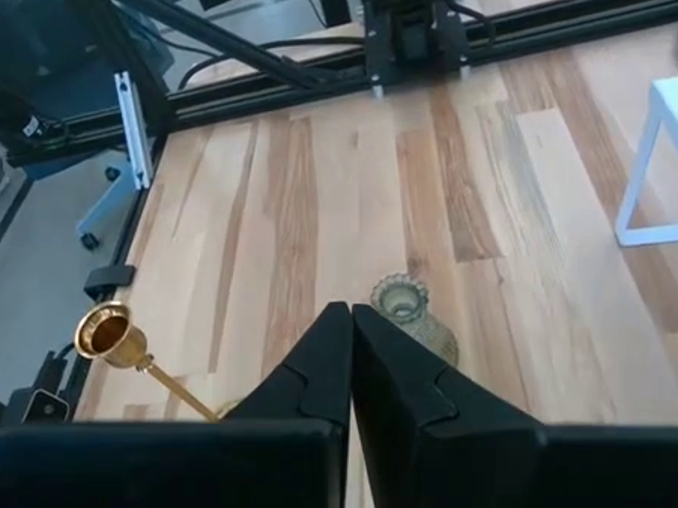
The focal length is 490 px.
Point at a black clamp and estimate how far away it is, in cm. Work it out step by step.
Location: (108, 277)
Edge pixels: (84, 291), (132, 266)
Size in pixels = sqrt((132 - 84)^2 + (291 - 266)^2) = 54 px
Real size ≈ 6.2 cm
Depth = focal length * real size / size in pixels = 490 * 6.2 / 54 = 56.3 cm
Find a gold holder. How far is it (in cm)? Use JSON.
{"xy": [111, 340], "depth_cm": 26.2}
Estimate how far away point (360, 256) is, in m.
0.474
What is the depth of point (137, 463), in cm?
3.4
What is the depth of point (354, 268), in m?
0.468
